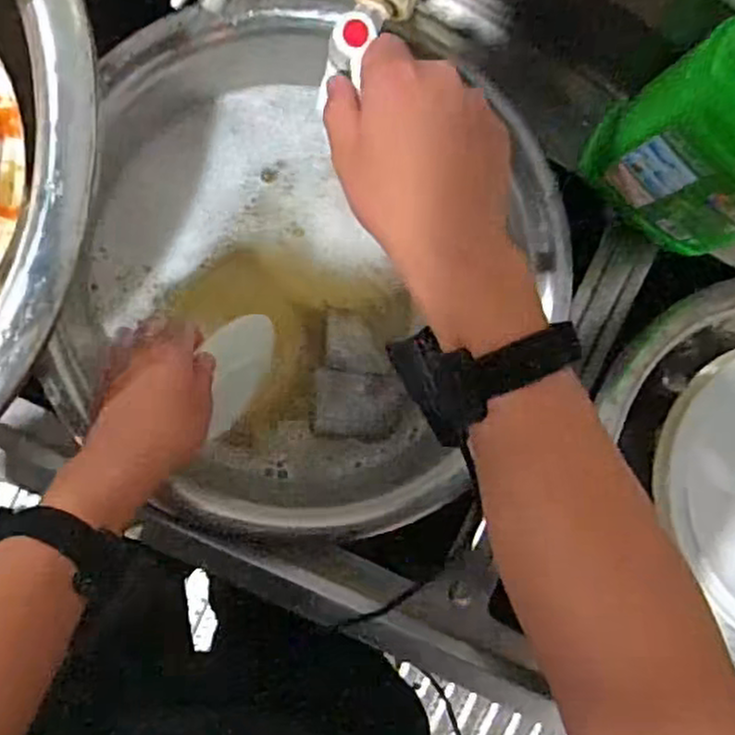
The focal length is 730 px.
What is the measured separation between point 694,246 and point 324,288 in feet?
1.137

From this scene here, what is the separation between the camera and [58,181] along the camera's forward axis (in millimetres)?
443

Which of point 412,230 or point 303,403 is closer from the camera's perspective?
point 412,230

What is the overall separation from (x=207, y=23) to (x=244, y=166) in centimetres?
13.3

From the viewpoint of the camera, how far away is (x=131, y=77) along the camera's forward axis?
644 mm

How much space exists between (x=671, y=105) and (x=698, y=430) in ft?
0.966

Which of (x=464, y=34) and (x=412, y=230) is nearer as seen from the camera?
(x=412, y=230)

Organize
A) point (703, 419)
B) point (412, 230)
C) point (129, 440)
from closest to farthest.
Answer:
point (412, 230)
point (129, 440)
point (703, 419)

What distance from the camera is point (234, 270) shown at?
725 millimetres

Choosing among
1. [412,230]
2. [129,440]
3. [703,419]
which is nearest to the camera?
[412,230]

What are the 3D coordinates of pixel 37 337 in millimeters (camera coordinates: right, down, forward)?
(-195, -17, 433)

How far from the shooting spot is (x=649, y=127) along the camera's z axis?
588 millimetres

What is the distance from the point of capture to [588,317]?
69.6 centimetres

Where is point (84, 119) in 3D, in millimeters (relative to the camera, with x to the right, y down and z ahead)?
(-171, -149, 451)

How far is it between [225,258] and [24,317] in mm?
304

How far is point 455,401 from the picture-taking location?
40.7 cm

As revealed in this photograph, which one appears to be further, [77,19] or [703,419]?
[703,419]

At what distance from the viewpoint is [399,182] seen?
36.7cm

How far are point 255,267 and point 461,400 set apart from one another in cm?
38.1

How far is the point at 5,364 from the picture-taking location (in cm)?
43.1

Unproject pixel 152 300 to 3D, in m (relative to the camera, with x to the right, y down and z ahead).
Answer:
(-0.206, -0.063, 0.703)

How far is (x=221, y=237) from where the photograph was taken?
0.722 meters

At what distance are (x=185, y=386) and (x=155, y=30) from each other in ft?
1.105
